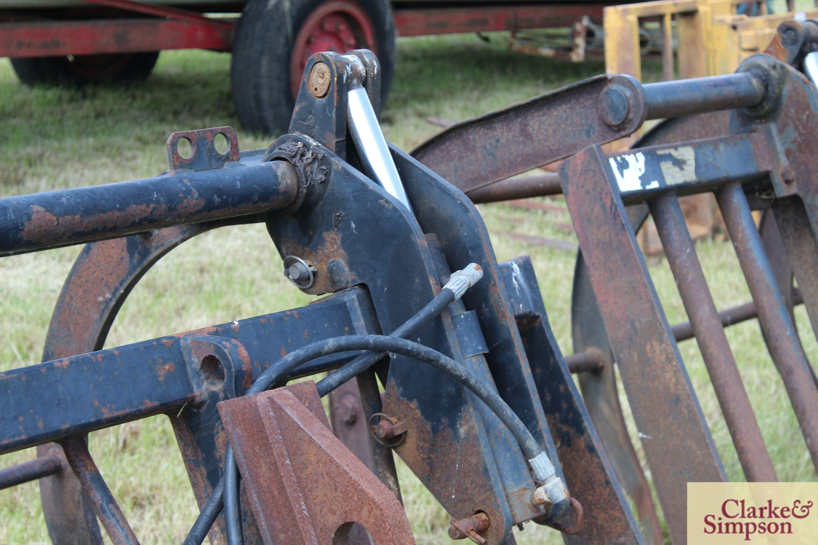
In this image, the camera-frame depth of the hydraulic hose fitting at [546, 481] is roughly 1.501 metres.
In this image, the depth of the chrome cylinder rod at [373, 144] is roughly 1.618 metres.
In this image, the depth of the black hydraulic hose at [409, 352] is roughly 1.464 metres.
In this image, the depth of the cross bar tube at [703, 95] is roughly 2.032 metres.
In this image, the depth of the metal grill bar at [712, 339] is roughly 2.051 metres.
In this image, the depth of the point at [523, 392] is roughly 1.586 metres.
